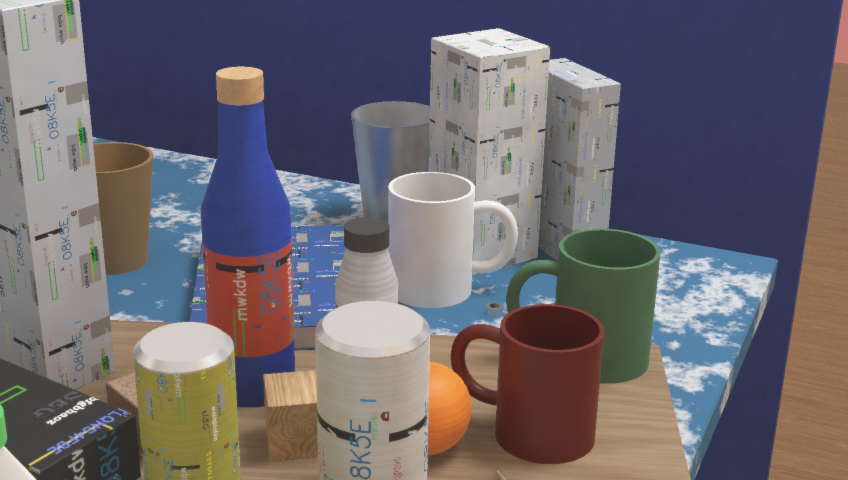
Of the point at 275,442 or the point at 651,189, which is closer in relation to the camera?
the point at 275,442

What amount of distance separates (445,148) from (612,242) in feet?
0.644

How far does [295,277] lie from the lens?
0.985 m

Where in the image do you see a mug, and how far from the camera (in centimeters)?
[541,380], 75.7 centimeters

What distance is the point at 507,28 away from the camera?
124.2cm

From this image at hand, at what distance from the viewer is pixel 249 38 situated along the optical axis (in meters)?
1.374

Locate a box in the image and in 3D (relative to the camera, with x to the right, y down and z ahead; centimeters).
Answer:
[577, 152], at (12.9, -7.4, 101.3)

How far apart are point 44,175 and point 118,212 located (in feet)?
0.719

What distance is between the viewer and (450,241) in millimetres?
964

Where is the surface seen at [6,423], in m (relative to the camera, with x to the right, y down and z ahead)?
(-0.235, 0.103, 0.679)

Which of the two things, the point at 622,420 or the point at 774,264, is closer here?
the point at 622,420

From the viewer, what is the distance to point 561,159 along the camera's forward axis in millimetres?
1038

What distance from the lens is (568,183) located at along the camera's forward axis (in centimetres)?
103.4

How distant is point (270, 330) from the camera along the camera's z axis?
2.688 feet

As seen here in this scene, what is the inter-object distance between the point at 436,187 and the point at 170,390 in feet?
1.412

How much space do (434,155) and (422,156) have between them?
32 millimetres

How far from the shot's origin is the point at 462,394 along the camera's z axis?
2.532ft

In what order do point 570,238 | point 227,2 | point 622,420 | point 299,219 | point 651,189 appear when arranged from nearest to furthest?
point 622,420 < point 570,238 < point 299,219 < point 651,189 < point 227,2

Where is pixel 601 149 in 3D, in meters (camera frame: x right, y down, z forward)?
(0.150, -0.077, 1.022)
